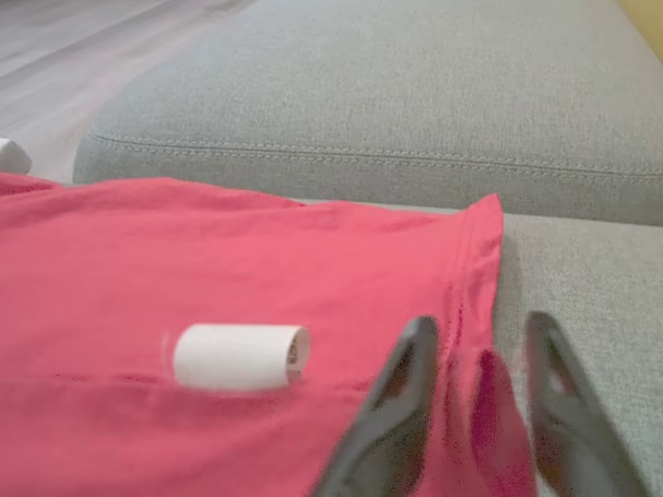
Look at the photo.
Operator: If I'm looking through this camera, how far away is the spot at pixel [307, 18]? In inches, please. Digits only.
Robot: 25.0
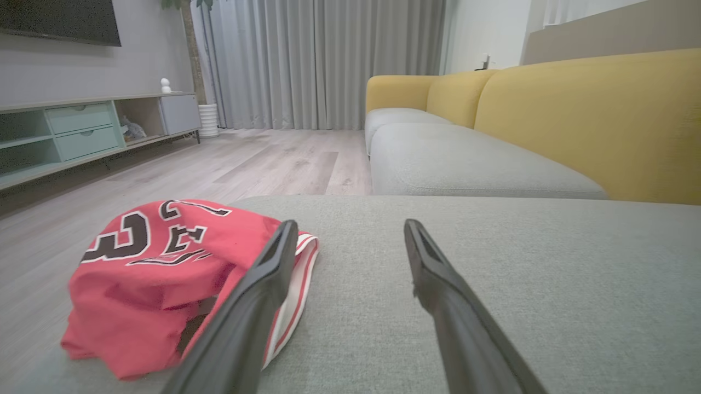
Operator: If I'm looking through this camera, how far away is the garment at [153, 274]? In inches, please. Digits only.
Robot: 7.0
